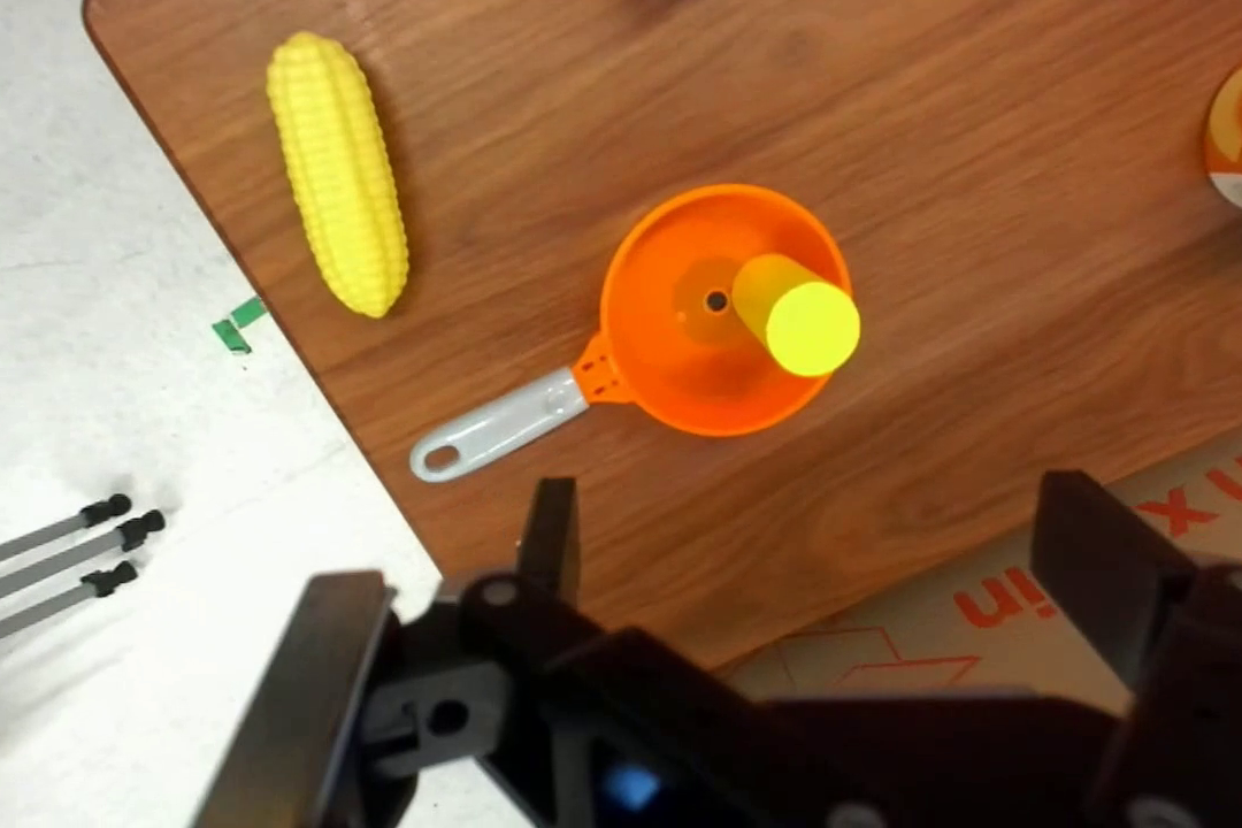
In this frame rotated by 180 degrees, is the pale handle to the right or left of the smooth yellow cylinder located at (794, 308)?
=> Right.
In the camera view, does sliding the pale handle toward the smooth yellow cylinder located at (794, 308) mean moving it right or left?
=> Right.
